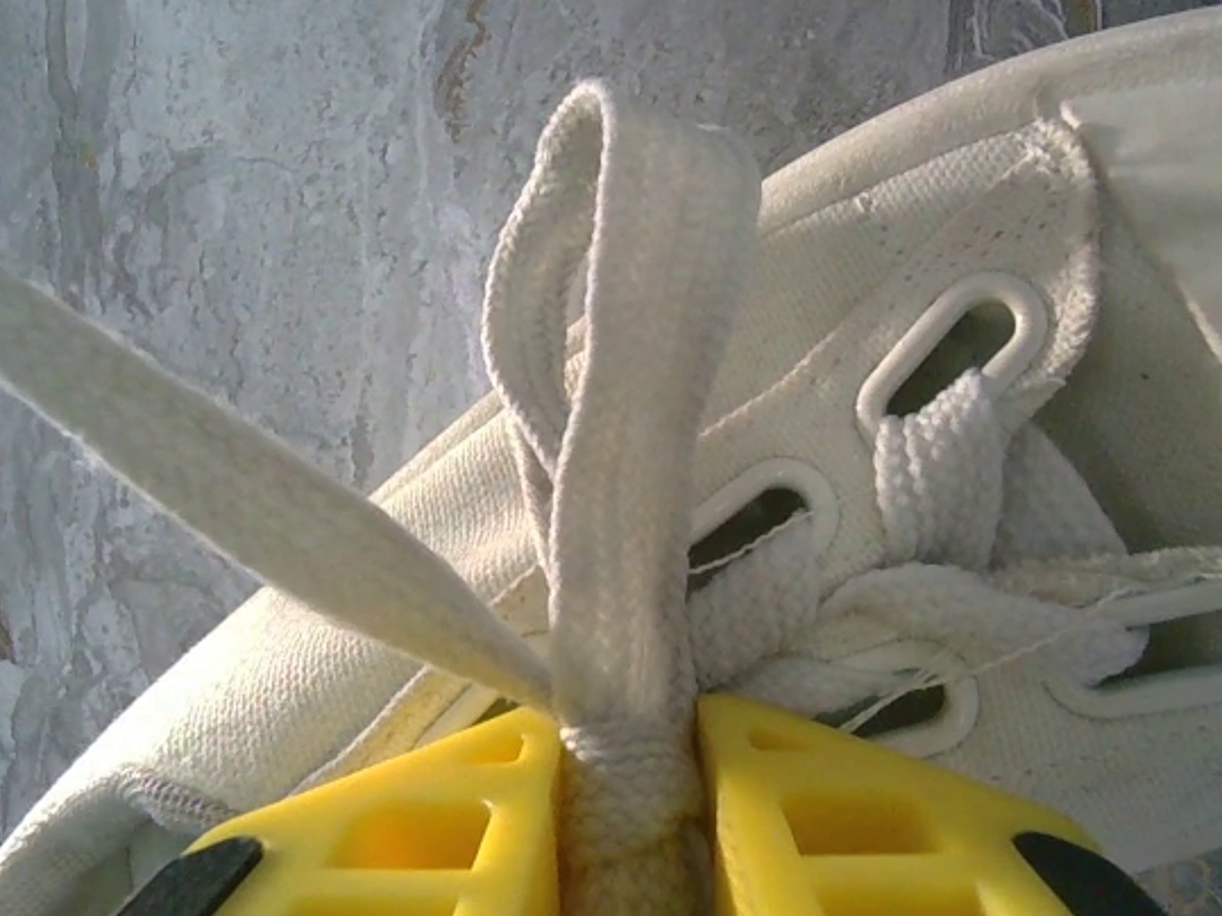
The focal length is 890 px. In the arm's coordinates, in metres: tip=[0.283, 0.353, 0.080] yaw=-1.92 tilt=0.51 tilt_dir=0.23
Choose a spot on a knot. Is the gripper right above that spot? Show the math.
Knot: pixel (633, 785)
Going straight down, the gripper lands at: (638, 742)
Offset right in the picture ≈ 0.004 m
Offset up in the picture ≈ 0.003 m
Picture right, in the arm's axes = (cos(yaw), sin(yaw)) = (cos(-1.92), sin(-1.92)) = (-0.342, -0.940)
Picture up, in the arm's axes = (-sin(yaw), cos(yaw)) = (0.940, -0.342)
Move = offset right × picture right + offset up × picture up = 0.004 × (-0.342, -0.940) + 0.003 × (0.940, -0.342) = (0.001, -0.005) m
Target = tip + move = (0.283, 0.353) + (0.001, -0.005) = (0.284, 0.348) m
Length of the move = √(0.001² + (-0.005)²) = 0.005 m
Lined up (within 0.02 m)? 0.005 < 0.02, so yes
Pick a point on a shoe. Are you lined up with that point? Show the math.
Shoe: pixel (955, 461)
Going straight down, the gripper lands at: (638, 742)
Offset right in the picture ≈ 0.032 m
Offset up in the picture ≈ 0.030 m
Picture right, in the arm's axes = (cos(yaw), sin(yaw)) = (cos(-1.92), sin(-1.92)) = (-0.342, -0.940)
Picture up, in the arm's axes = (-sin(yaw), cos(yaw)) = (0.940, -0.342)
Move = offset right × picture right + offset up × picture up = 0.032 × (-0.342, -0.940) + 0.030 × (0.940, -0.342) = (0.017, -0.040) m
Target = tip + move = (0.283, 0.353) + (0.017, -0.040) = (0.300, 0.313) m
Length of the move = √(0.017² + (-0.040)²) = 0.043 m
Lined up (within 0.02 m)? 0.043 ≥ 0.02, so no
